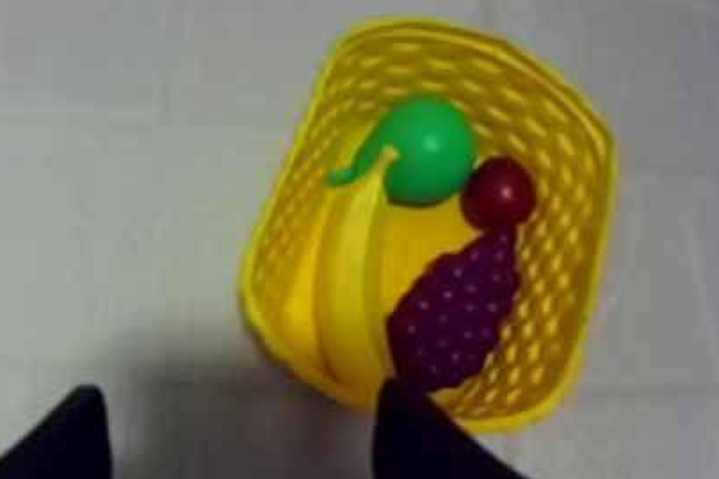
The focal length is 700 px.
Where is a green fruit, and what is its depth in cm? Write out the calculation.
Location: (422, 127)
Opposite edges: (374, 129), (449, 197)
Apparent size = sqrt((449 - 374)**2 + (197 - 129)**2) = 101 px
Physical size ~ 6.1 cm
Distance from the camera = focal length * physical size / apparent size = 700 * 6.1 / 101 = 42.3 cm
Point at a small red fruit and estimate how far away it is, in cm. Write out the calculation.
Location: (497, 202)
Opposite edges: (498, 159), (498, 228)
Apparent size = 228 - 159 = 69 px
Physical size ~ 4.3 cm
Distance from the camera = focal length * physical size / apparent size = 700 * 4.3 / 69 = 43.6 cm
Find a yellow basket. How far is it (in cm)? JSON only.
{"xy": [403, 57], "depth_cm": 39.0}
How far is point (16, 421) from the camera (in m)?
0.384
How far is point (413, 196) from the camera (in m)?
0.410
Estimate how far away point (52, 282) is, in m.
0.410
